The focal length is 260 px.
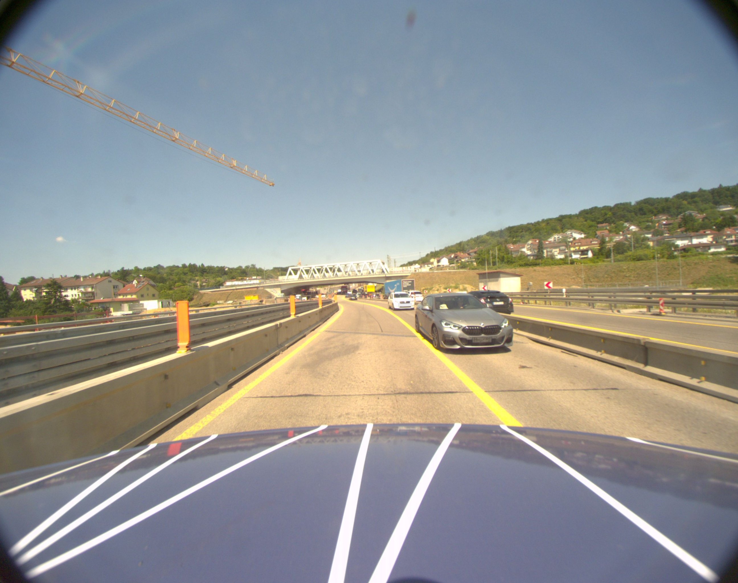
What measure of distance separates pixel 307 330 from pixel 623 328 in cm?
1188

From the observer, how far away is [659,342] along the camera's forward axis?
7.17 meters

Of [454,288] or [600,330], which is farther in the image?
[454,288]

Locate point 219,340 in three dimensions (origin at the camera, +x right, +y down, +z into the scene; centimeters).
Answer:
(-371, 113, 635)

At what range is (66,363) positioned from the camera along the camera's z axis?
324cm

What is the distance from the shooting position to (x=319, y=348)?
25.9 ft

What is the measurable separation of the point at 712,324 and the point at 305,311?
1649 cm

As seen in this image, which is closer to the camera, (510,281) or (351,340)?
(351,340)

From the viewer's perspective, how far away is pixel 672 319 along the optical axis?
1069 cm

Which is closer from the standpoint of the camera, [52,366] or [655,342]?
[52,366]

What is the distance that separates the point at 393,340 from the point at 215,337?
5.39 meters

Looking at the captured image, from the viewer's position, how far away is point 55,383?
3.07 m

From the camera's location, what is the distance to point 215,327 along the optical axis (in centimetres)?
612

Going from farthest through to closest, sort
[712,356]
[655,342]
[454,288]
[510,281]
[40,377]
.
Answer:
[454,288] → [510,281] → [655,342] → [712,356] → [40,377]

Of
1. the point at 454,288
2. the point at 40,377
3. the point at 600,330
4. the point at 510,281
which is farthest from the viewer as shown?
the point at 454,288

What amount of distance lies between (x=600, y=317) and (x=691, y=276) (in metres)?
87.7

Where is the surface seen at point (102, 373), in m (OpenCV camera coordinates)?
(-3.70, 1.10, 3.59)

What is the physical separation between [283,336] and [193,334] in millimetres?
2252

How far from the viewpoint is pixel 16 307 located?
7588cm

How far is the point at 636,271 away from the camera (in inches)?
2829

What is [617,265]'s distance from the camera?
75988 millimetres

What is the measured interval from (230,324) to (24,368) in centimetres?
388

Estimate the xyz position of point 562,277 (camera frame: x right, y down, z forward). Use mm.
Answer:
(58390, -5094, 78717)
